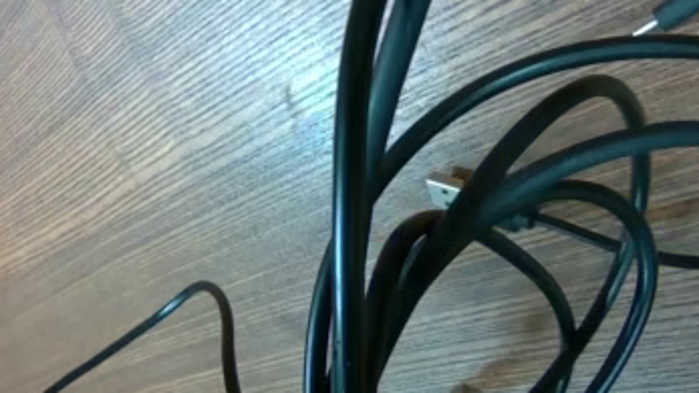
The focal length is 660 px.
Prompt: Work out how far pixel (x=103, y=220) is from the camera's viewpoint. Give it in cm.
Response: 31.6

Prompt: At what distance from the camera does pixel (x=105, y=43) appear, in cm?
Response: 28.0

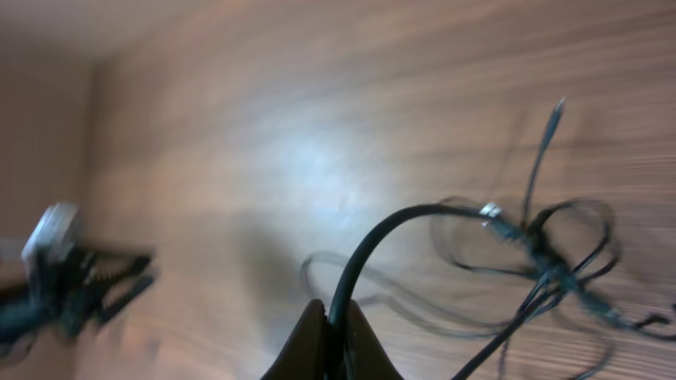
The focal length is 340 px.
Prompt: Work out how far pixel (x=609, y=95) is from the camera's viewpoint. Give it in cm.
Response: 30.5

Prompt: At what distance from the camera does pixel (x=413, y=188) appear, in cm?
Response: 39.5

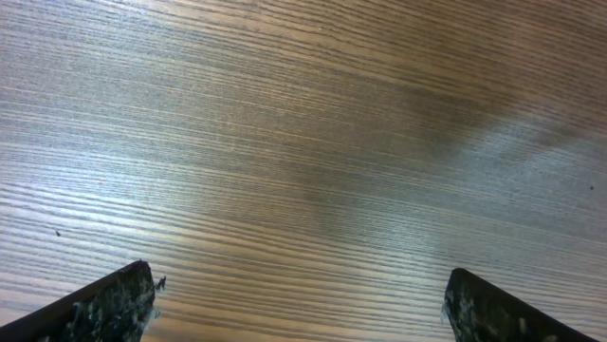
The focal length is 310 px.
Prompt: Work out how far pixel (x=571, y=162) is from the camera's viewpoint. Give it in cm.
Response: 22.2

Prompt: At what distance from the camera does pixel (x=35, y=101) appear, in cm?
Response: 17.9

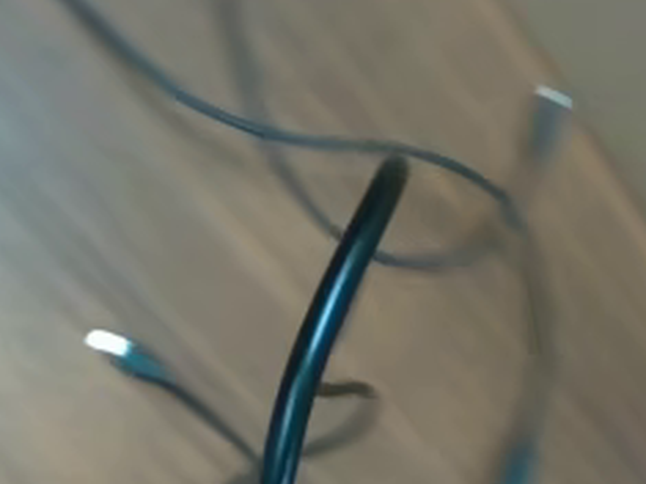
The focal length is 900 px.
Prompt: Work out how far pixel (x=4, y=1) is from the camera's viewpoint. Give it in cm.
Response: 36.6

Prompt: At what distance from the camera does pixel (x=257, y=116) appear, in cm?
Response: 40.6

